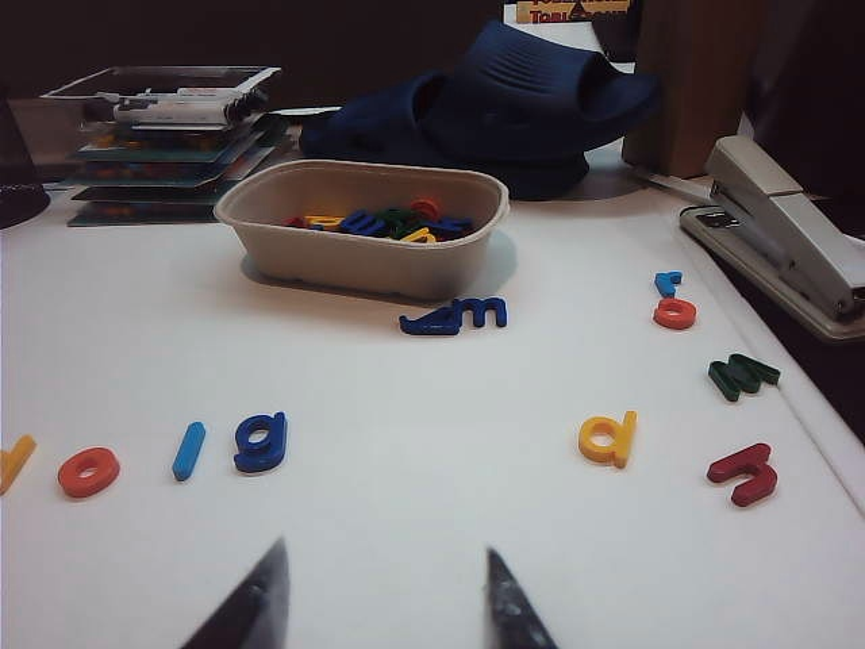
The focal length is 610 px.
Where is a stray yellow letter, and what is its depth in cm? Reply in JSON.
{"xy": [608, 438], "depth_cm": 28.5}
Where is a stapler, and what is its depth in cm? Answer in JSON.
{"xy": [792, 237], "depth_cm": 35.3}
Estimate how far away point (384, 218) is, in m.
0.45
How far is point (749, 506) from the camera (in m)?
0.25
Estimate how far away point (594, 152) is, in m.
0.59
